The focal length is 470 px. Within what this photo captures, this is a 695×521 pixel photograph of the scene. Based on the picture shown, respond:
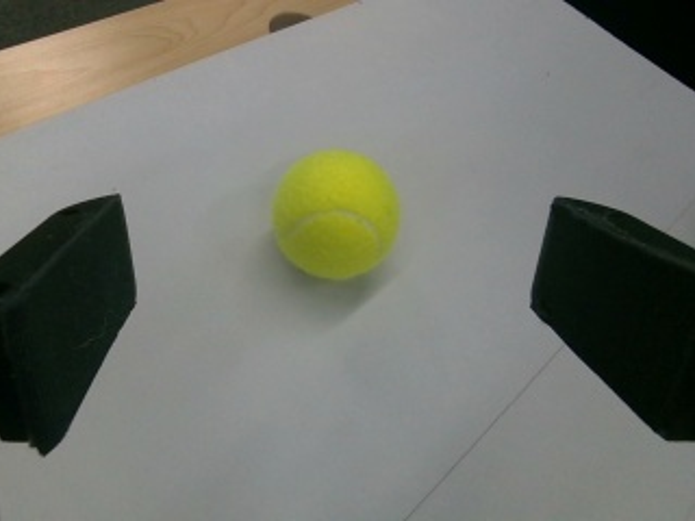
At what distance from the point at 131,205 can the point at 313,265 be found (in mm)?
115

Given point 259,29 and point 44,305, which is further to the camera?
point 259,29

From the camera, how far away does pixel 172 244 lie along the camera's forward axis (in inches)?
9.96

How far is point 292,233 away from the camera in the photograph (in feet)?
0.748

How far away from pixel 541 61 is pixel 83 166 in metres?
0.380

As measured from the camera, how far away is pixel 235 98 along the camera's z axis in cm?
31.9

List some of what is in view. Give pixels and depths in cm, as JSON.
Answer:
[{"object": "tennis ball", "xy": [335, 215], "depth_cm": 21.8}]

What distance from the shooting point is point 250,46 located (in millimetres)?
350

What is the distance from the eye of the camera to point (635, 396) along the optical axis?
7.9cm

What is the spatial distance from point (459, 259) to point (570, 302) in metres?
0.205

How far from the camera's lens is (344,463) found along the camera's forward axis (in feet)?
0.716

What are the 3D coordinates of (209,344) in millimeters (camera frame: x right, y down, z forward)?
(-69, 42, 230)

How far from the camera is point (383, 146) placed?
0.327m

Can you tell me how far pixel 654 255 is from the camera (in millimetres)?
75

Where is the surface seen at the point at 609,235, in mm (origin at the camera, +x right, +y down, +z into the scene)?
(43, -4, 82)

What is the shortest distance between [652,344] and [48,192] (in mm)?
282

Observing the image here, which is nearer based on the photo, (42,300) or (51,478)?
(42,300)

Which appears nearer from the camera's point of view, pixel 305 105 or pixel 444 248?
pixel 444 248
